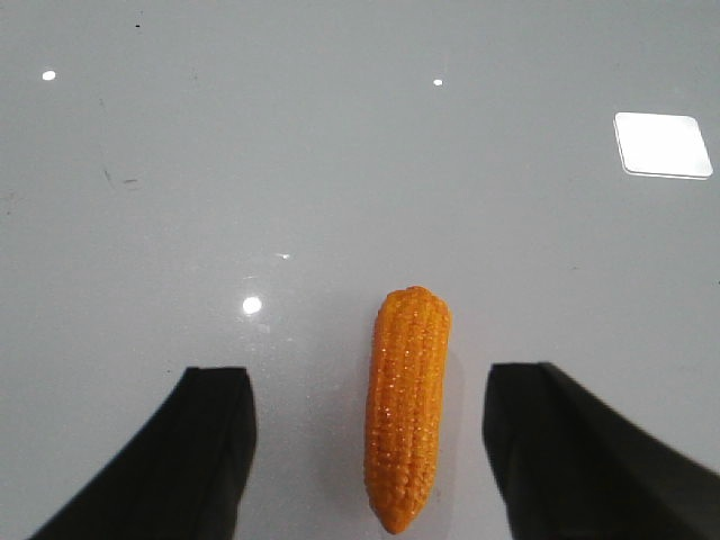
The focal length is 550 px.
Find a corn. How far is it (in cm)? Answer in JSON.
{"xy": [403, 411], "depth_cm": 29.8}
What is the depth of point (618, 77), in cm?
51.8
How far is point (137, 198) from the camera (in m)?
0.438
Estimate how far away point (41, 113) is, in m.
0.497
